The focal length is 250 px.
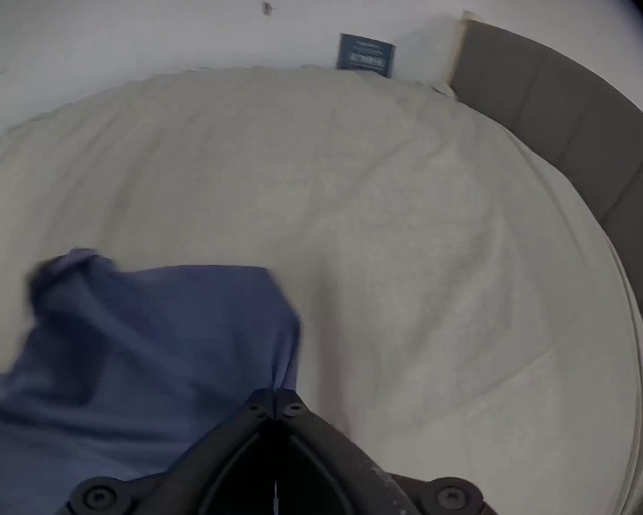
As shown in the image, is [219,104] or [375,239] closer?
[375,239]

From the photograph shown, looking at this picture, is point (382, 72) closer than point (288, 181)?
No

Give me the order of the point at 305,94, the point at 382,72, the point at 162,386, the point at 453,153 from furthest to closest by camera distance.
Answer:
the point at 382,72 > the point at 305,94 > the point at 453,153 > the point at 162,386

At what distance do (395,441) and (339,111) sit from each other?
0.37m

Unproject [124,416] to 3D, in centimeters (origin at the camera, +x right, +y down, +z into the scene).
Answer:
(-10.2, 8.4, 8.8)

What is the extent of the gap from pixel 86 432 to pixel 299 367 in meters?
0.13

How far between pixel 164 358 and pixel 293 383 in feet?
0.23

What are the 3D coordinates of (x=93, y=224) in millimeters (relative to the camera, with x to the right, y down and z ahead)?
(-178, -31, 145)

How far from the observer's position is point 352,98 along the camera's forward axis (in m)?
0.39

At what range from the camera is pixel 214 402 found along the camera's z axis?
0.344ft

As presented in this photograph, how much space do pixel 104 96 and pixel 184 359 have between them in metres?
0.68

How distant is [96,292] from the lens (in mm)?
117

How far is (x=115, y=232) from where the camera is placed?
145 millimetres

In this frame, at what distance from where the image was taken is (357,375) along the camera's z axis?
0.12 metres

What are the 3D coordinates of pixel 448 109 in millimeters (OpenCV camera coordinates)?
(306, -345, 494)

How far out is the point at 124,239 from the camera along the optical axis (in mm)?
143

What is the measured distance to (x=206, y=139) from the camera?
0.765 ft

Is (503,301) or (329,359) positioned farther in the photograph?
(503,301)

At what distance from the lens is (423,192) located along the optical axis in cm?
22.8

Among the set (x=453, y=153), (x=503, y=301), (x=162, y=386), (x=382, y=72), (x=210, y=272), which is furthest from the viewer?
(x=382, y=72)

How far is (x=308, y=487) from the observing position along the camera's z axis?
5.7 centimetres

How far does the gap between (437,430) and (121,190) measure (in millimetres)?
294

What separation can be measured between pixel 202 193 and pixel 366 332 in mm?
156
